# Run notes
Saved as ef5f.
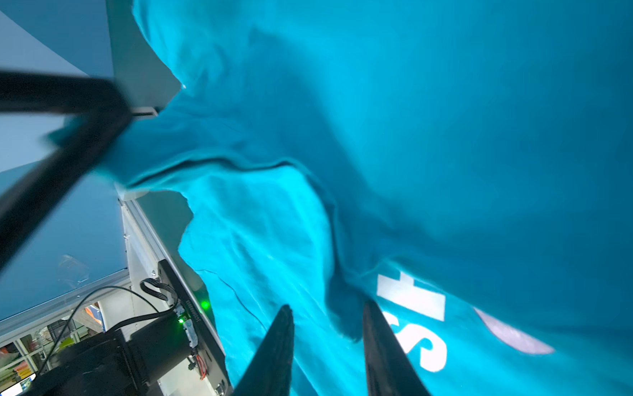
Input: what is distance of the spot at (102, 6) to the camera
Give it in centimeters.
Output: approx. 28.0cm
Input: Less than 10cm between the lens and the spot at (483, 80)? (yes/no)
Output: yes
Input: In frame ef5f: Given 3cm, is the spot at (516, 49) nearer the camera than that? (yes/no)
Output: no
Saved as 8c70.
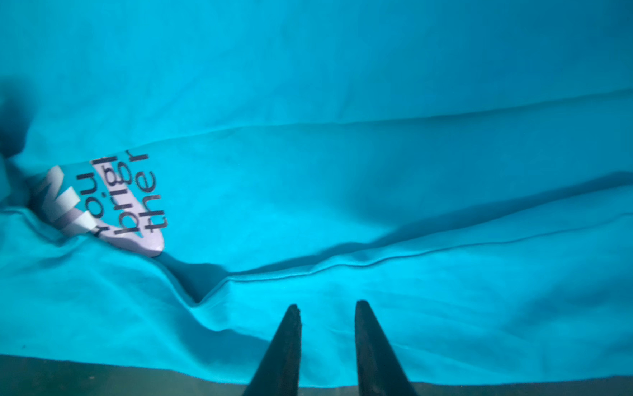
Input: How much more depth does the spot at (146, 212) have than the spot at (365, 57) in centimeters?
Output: approx. 4.2cm
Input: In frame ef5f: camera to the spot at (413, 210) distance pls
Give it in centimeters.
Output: approx. 9.7cm
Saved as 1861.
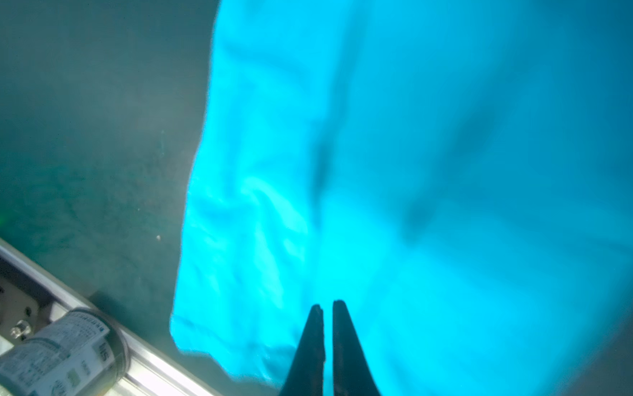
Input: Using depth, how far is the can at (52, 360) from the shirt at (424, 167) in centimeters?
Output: approx. 28.1cm
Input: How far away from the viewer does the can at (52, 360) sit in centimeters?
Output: approx. 18.4cm
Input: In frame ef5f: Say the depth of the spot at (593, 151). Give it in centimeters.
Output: approx. 6.3cm
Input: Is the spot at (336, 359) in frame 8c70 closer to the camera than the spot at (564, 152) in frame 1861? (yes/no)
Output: no
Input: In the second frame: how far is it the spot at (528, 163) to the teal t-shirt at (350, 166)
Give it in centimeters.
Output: approx. 7.8cm
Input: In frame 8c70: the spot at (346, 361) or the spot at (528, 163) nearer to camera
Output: the spot at (528, 163)
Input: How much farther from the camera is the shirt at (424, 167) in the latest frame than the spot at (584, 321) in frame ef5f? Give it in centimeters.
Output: 5.4cm
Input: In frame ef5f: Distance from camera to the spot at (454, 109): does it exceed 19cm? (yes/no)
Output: no
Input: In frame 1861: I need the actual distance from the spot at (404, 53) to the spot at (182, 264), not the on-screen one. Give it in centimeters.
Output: approx. 19.4cm
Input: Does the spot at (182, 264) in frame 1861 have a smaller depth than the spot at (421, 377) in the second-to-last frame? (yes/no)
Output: no
